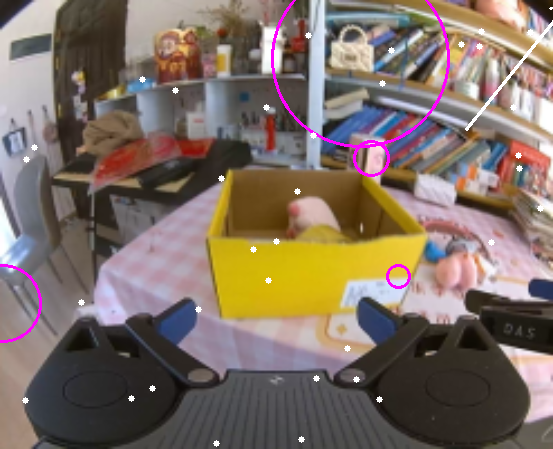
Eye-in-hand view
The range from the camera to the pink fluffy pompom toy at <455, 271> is 322 millimetres.
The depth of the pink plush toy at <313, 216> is 386 millimetres.
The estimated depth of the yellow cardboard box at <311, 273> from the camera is 262 millimetres.
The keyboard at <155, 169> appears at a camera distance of 641 millimetres.
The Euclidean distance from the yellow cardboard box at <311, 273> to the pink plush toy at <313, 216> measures 142 millimetres.
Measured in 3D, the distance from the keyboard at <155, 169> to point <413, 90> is 805 millimetres.
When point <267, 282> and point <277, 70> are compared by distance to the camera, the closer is point <267, 282>.
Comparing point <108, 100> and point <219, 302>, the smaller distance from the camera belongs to point <219, 302>.
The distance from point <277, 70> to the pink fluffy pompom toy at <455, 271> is 642 millimetres.
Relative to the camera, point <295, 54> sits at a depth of 680 millimetres.
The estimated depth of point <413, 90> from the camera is 620 millimetres.
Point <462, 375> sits 50 millimetres from the camera.
